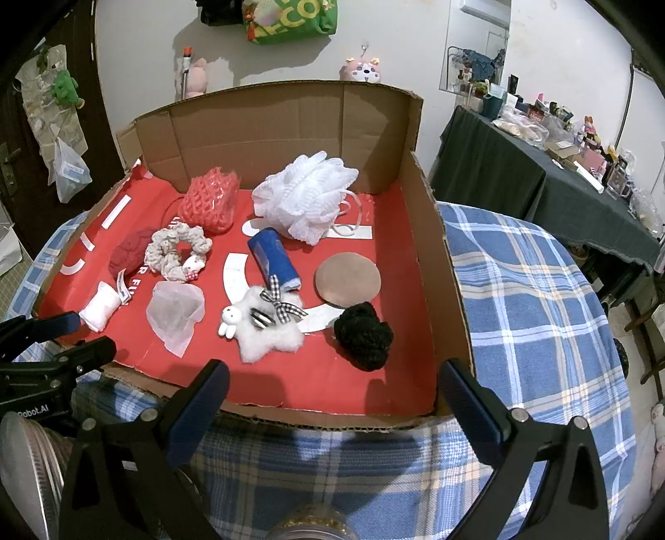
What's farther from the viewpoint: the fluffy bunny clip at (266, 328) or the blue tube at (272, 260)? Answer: the blue tube
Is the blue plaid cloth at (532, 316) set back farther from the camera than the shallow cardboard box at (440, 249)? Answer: yes
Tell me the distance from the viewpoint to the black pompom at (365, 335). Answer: approx. 154 mm
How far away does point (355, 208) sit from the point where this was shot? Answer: approx. 279 mm
